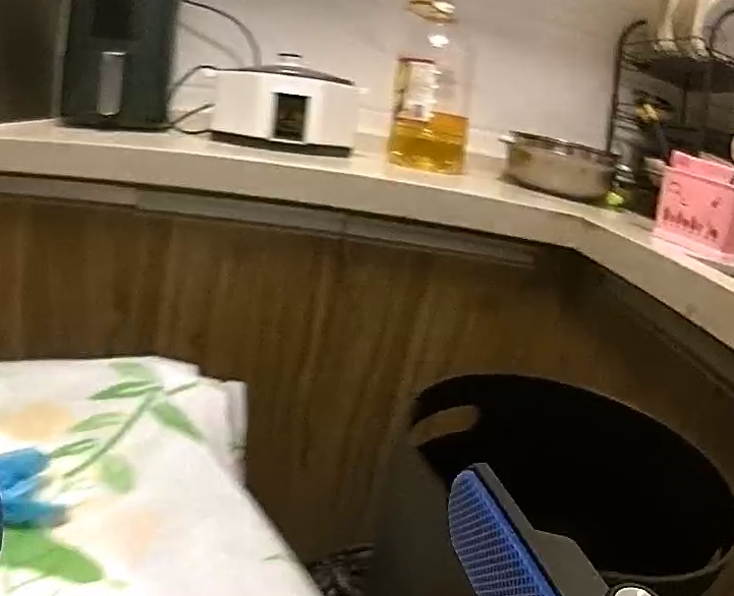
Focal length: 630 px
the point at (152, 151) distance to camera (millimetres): 779
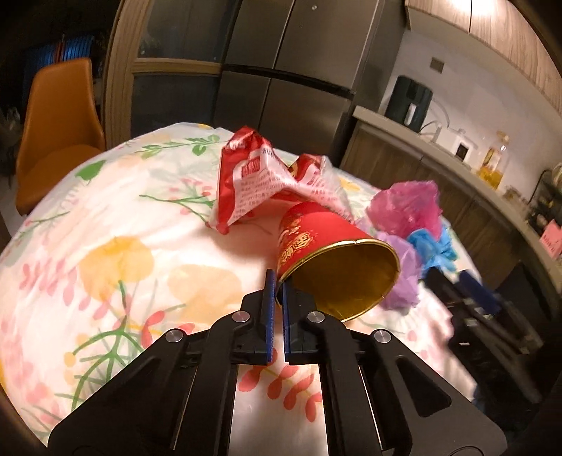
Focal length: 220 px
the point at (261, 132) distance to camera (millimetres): 928
